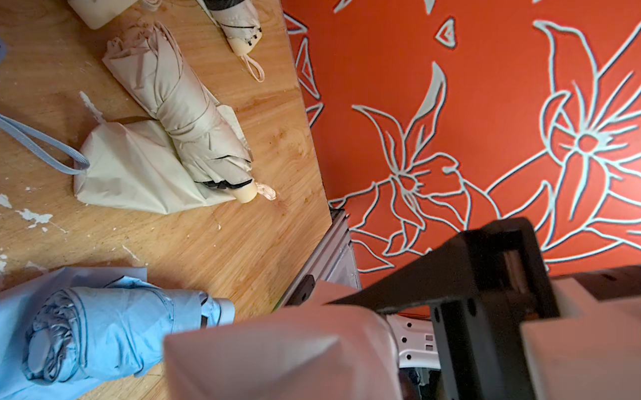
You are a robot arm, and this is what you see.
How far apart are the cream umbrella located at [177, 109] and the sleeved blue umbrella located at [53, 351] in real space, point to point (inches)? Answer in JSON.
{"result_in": 7.3}
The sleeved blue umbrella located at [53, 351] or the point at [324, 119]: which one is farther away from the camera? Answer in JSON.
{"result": "point at [324, 119]"}
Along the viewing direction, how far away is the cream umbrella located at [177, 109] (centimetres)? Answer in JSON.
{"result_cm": 29.1}
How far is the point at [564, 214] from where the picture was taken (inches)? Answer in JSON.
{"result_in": 23.4}
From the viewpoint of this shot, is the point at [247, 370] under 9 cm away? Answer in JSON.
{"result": true}
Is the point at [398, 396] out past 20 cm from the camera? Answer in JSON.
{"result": false}
